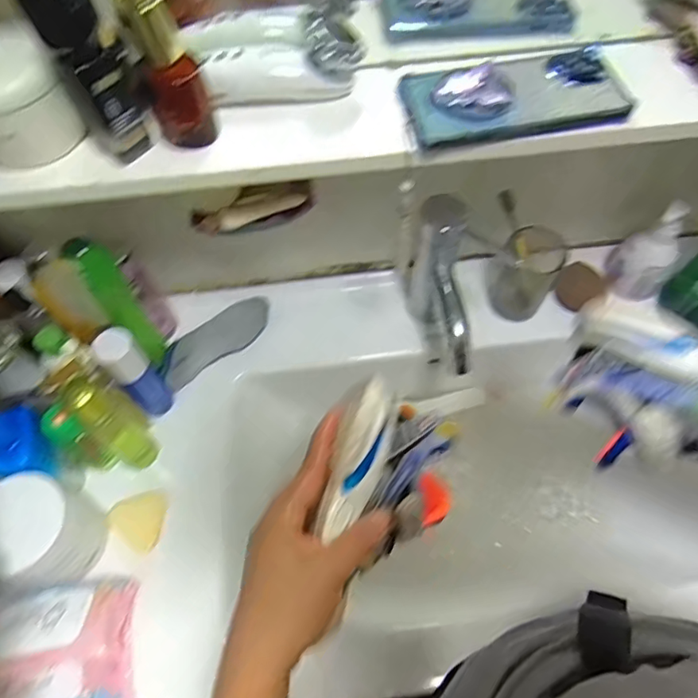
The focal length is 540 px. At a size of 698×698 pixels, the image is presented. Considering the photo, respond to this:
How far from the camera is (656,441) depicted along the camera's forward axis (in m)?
0.378

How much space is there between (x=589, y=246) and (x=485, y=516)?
14.87 inches

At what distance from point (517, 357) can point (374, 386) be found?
36.9 centimetres

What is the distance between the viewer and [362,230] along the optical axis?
717 mm

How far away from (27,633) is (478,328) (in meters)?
0.574

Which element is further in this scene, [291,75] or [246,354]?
[246,354]

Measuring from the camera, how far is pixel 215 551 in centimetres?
58.4

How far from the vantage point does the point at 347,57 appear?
0.387 metres

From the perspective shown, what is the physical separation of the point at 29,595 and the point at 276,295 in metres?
0.409

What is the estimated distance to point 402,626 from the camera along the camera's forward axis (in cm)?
55.1

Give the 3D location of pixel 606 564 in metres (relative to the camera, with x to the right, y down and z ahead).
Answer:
(0.289, 0.241, 0.609)

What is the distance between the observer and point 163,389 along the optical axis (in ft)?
1.999

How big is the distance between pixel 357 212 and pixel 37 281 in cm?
37.8

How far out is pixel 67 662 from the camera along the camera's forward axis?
47.9cm

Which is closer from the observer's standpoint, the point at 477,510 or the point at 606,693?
the point at 606,693

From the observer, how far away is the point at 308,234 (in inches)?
28.43

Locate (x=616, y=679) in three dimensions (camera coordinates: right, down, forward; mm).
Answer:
(150, 186, 306)

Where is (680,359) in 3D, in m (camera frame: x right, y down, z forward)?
(0.228, 0.007, 0.372)

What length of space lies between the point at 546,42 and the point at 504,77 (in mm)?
76

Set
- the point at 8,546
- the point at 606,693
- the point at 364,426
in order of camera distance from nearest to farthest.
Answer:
the point at 606,693, the point at 364,426, the point at 8,546

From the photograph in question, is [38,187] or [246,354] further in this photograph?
[246,354]

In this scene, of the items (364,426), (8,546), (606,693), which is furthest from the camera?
(8,546)

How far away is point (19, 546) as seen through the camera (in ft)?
1.612
